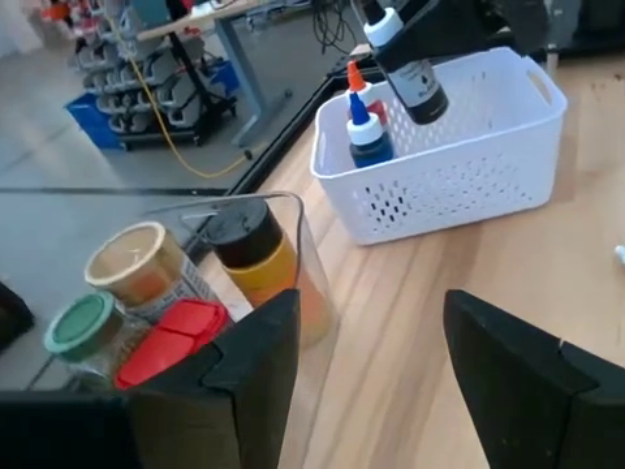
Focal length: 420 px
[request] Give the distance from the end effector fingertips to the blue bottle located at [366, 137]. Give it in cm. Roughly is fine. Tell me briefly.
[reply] Right now, the blue bottle located at [366, 137] is 25 centimeters from the gripper tips.
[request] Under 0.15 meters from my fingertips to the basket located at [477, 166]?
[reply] no
